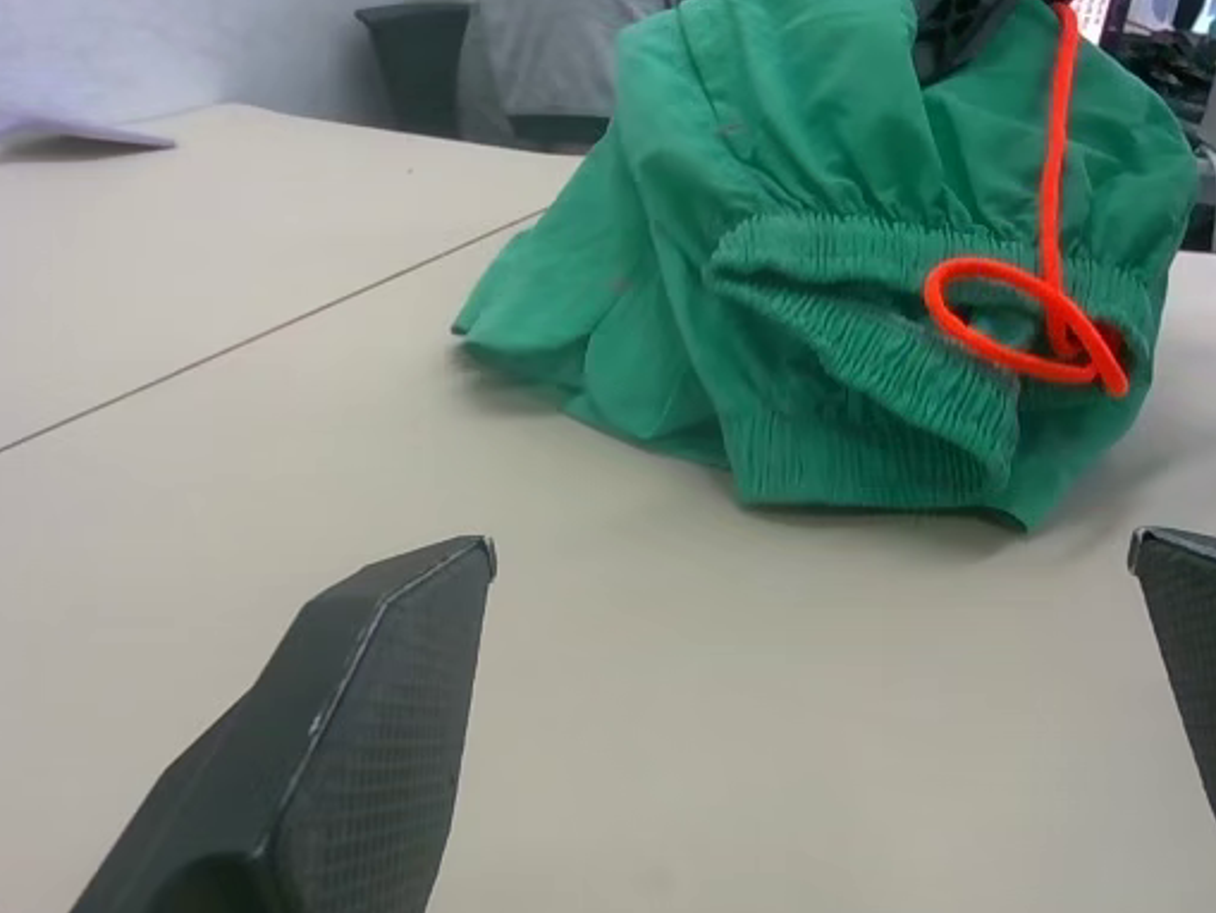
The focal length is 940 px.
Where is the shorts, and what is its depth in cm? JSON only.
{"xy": [854, 276], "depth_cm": 28.0}
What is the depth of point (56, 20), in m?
0.634
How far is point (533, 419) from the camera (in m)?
0.319
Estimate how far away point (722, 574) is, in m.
0.248
